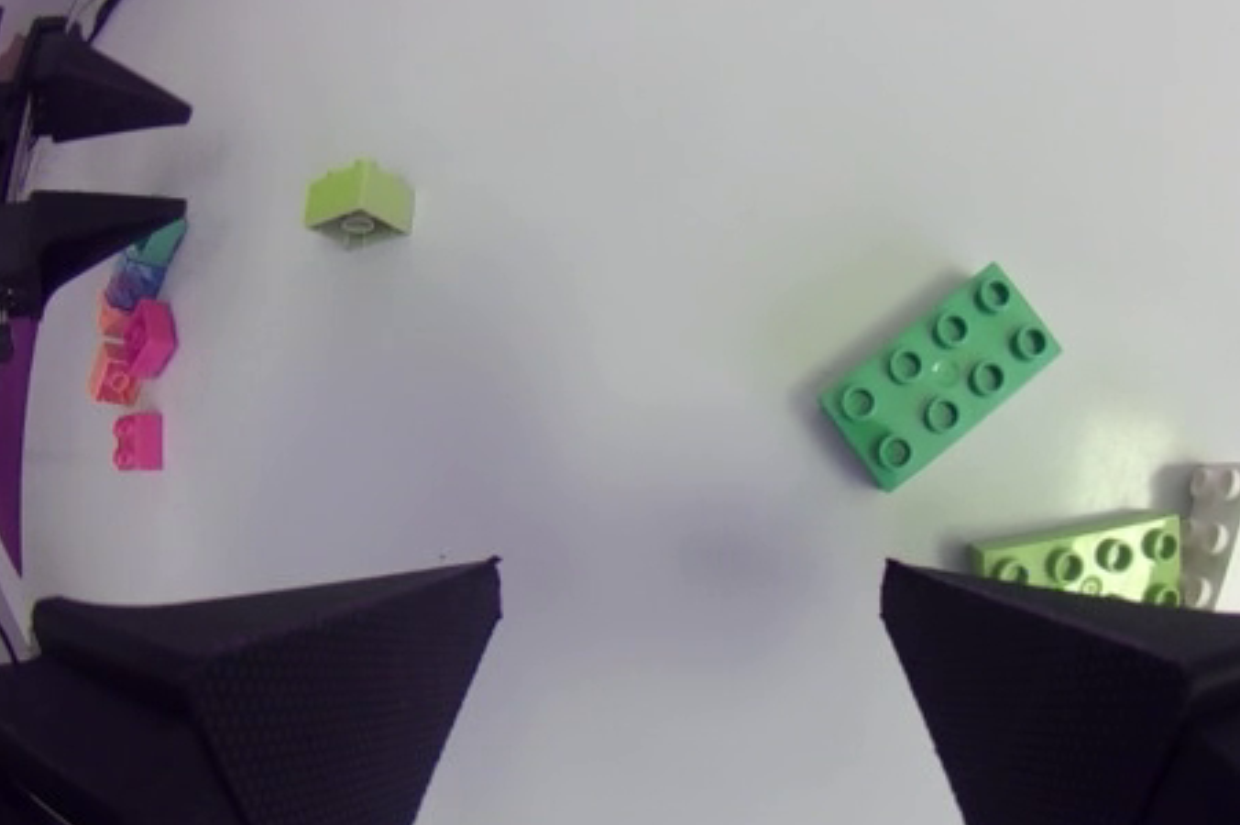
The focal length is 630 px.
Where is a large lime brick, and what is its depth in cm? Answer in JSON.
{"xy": [1087, 551], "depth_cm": 14.0}
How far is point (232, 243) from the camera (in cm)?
24.4
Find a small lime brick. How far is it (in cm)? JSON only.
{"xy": [358, 202], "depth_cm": 18.6}
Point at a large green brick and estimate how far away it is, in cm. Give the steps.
Position in the image: (947, 369)
Edge pixels: (902, 328), (976, 425)
Size in the image = √((976 - 902)² + (425 - 328)²) = 122 px
True size ≈ 3.2 cm
Depth = focal length × true size / size in the image = 630 × 3.2 / 122 = 16.5 cm
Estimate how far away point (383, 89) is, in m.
0.228
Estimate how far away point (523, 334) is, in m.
0.200
